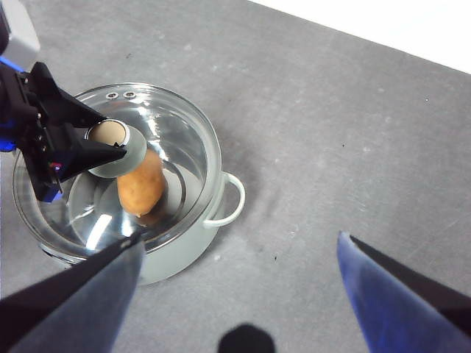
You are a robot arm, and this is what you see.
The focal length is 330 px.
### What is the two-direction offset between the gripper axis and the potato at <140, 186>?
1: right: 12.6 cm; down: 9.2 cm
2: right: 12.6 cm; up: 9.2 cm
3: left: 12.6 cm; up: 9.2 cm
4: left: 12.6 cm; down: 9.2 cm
4

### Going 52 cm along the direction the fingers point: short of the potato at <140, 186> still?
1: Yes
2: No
2

